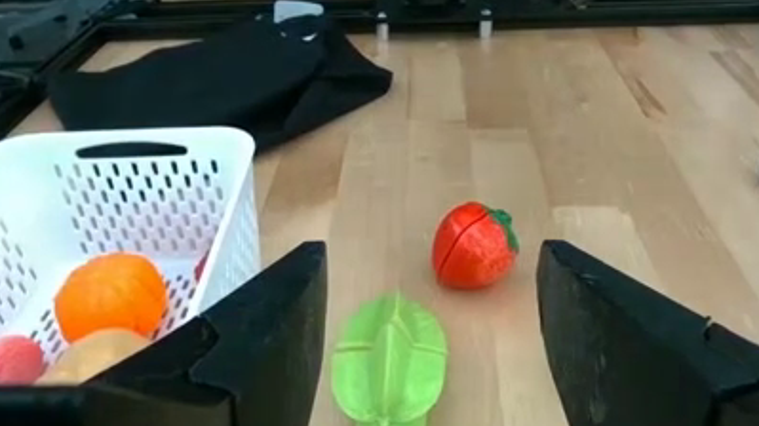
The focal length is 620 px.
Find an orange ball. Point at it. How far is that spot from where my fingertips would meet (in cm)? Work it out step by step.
Where the fingertips would meet: at (437, 269), depth: about 11.0 cm
Orange ball: at (111, 297), depth: about 29.3 cm
Forward = object depth - fingertip depth = 29.3 - 11.0 = 18.3 cm
Right of the fingertips: about -13.9 cm
Down from the fingertips: about 4.6 cm
Total distance = sqrt(forward^2 + right^2 + down^2) = sqrt(18.3^2 + (-13.9)^2 + 4.6^2) = 23.4 cm
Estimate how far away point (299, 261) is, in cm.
9.4
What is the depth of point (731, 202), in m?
0.392
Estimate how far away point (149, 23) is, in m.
0.678
